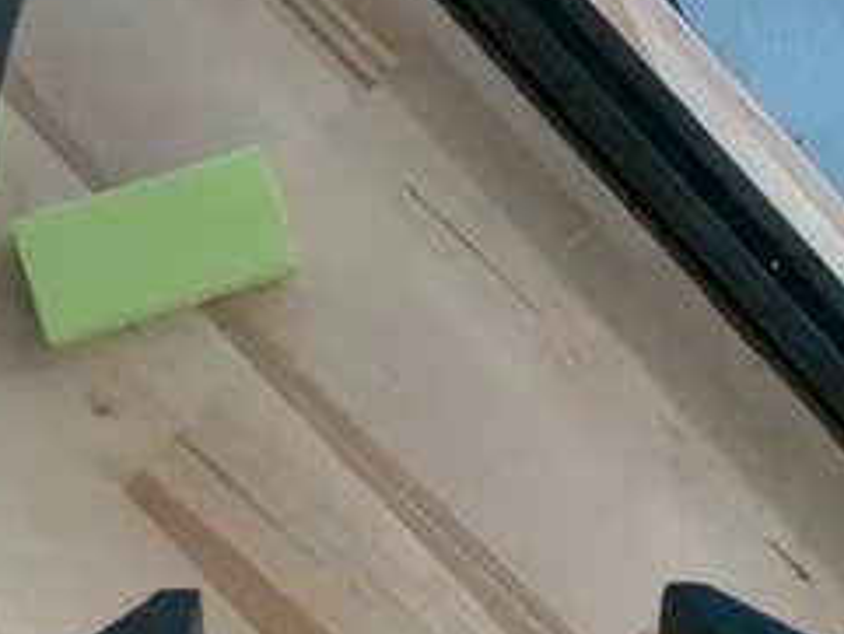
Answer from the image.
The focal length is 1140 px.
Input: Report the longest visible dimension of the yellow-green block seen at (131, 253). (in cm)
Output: 6.1 cm.
